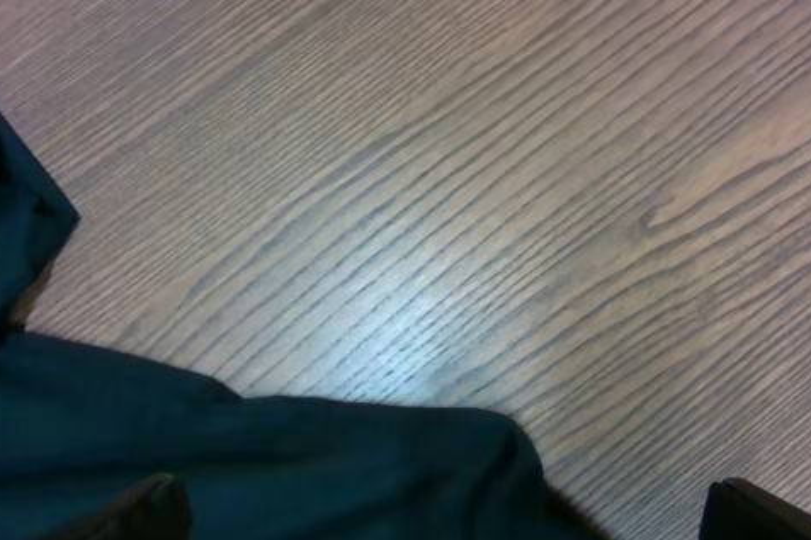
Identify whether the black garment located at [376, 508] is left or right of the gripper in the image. Left
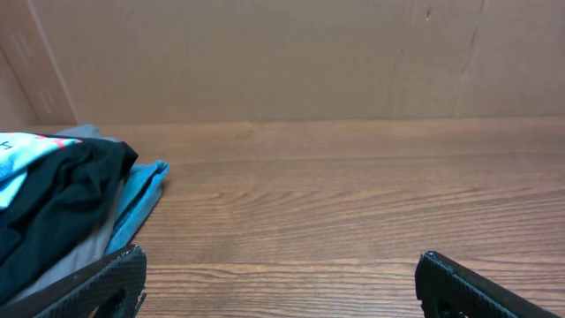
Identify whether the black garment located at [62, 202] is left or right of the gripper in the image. Left
